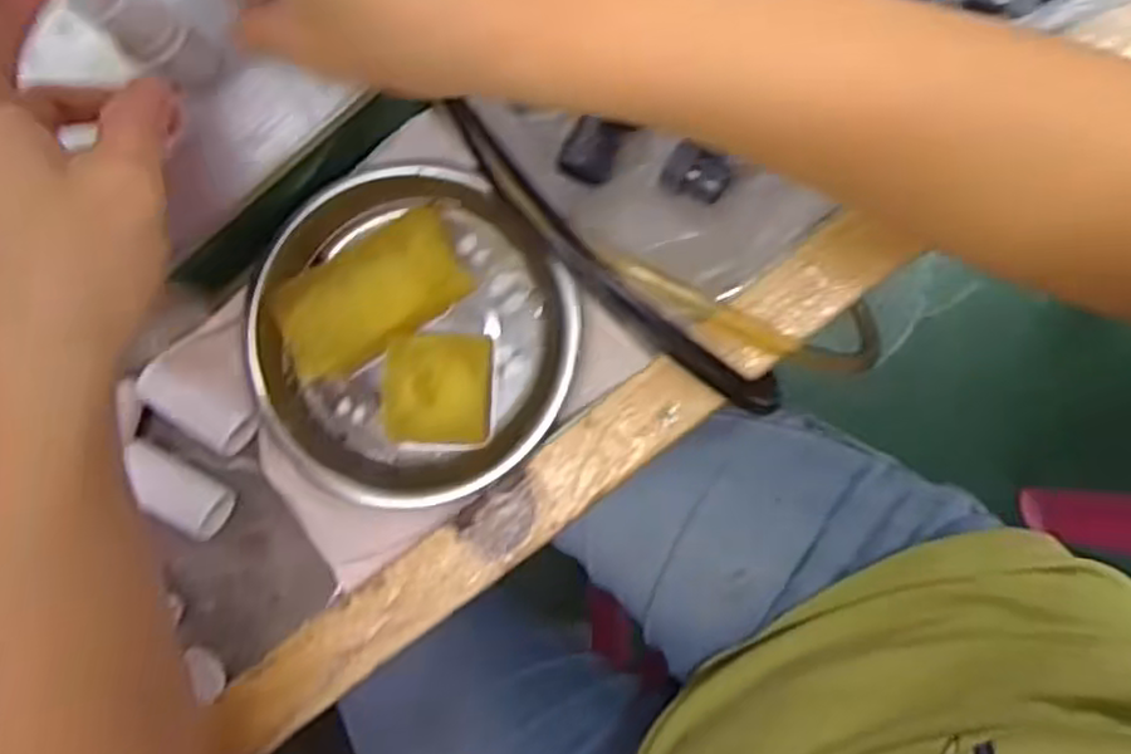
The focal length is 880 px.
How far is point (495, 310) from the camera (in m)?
0.343
